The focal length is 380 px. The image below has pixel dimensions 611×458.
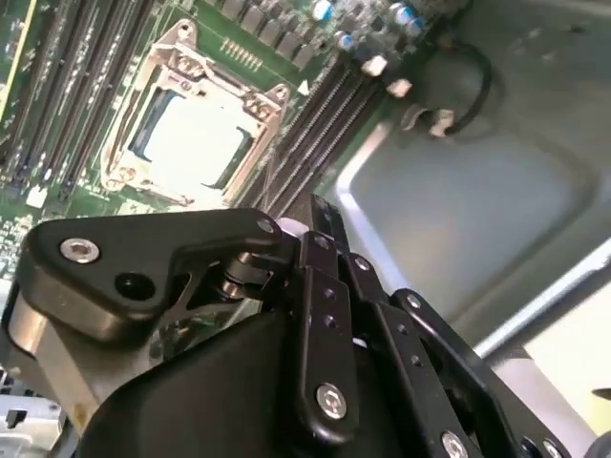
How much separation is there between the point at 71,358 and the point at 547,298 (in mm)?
136

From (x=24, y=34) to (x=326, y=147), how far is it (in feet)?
0.52

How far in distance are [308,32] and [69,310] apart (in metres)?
0.18

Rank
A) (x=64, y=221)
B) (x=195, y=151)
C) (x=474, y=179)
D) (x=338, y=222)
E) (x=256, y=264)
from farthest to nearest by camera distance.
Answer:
(x=195, y=151)
(x=474, y=179)
(x=338, y=222)
(x=256, y=264)
(x=64, y=221)

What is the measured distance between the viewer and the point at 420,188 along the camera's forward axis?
0.20 meters

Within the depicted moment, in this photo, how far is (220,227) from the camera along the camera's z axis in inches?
3.88

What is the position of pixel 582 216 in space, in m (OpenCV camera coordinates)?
(0.096, -0.004, 0.129)

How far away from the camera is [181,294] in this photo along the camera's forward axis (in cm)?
9.2

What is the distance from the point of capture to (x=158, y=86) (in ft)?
0.61

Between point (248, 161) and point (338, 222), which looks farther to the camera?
point (248, 161)

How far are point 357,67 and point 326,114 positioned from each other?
3.2cm

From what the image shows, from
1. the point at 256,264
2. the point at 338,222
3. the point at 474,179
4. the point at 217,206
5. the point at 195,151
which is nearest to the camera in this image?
the point at 256,264

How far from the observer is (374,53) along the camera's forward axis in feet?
0.66

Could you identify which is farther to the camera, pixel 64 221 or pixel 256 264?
pixel 256 264

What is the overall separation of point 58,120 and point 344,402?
0.19 metres

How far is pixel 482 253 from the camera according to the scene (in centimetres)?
16.0

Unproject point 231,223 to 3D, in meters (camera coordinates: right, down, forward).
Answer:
(-0.020, -0.001, 0.102)

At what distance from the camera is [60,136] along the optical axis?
0.19 m

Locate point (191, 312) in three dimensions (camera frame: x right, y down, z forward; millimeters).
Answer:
(-29, 22, 98)

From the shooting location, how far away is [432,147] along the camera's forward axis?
0.20 m

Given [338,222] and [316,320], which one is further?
[338,222]

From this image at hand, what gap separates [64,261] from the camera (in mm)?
64

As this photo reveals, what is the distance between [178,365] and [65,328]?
2.1cm
